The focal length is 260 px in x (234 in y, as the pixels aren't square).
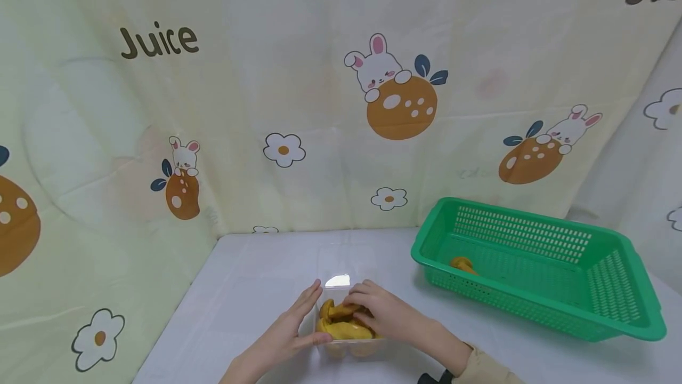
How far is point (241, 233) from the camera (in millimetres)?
780

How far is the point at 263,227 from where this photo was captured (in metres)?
0.762

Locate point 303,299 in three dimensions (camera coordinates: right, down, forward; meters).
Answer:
(-0.045, 0.204, 0.449)

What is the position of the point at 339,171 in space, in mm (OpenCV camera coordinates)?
(22, -53, 601)

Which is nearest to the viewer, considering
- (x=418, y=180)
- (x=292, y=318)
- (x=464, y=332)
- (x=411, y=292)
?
(x=292, y=318)

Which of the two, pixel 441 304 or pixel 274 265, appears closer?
pixel 441 304

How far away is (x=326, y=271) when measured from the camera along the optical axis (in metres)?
0.624

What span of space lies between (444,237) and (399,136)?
1.073 ft

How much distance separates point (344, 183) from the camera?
0.626 metres

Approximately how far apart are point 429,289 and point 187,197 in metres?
0.584

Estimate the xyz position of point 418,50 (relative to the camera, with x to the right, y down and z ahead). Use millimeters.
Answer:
(149, -265, 440)

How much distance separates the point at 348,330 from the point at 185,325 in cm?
35.2

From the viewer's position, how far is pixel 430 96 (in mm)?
484

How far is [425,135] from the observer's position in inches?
21.04

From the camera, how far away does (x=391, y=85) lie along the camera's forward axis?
1.538 feet

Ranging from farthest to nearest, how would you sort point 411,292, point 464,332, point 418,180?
1. point 418,180
2. point 411,292
3. point 464,332

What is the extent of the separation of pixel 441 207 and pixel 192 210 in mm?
604

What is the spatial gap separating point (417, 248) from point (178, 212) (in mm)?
519

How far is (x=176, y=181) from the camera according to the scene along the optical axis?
57.5 centimetres

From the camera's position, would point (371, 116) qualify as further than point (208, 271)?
No

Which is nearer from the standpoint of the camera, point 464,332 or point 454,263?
point 464,332

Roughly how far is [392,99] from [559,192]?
1.684 ft

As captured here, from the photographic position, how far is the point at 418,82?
46.7 centimetres
